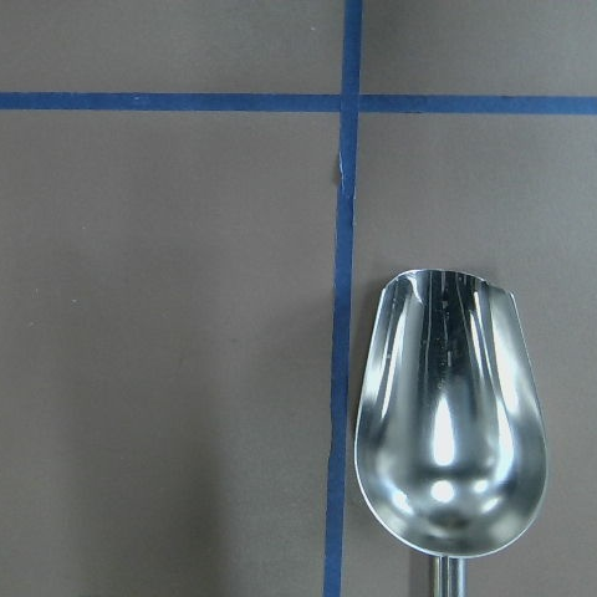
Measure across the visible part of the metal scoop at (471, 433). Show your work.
Physical span ≈ 9.9 cm
Edge pixels: (356, 433), (544, 433)
Apparent span = 544 - 356 = 188 px
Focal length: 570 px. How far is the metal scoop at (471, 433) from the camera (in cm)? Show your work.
Distance from the camera = focal length * physical span / apparent span = 570 * 9.9 / 188 = 30.0 cm
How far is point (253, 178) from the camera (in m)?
0.335
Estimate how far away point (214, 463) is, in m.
0.343
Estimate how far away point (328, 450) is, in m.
0.340
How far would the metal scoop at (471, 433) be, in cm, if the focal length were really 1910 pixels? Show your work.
Distance from the camera = focal length * physical span / apparent span = 1910 * 9.9 / 188 = 100.6 cm
